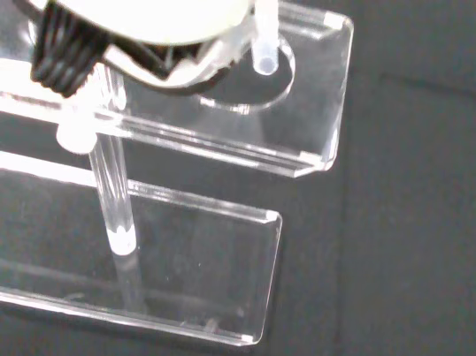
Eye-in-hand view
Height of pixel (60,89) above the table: 19.5 centimeters
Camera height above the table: 33.9 centimeters
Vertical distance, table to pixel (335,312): 0.0 centimeters
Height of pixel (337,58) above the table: 18.9 centimeters
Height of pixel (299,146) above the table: 18.7 centimeters
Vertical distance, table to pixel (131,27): 22.9 centimeters
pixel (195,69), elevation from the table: 21.3 centimeters
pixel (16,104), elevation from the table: 18.1 centimeters
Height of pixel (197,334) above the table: 0.0 centimeters
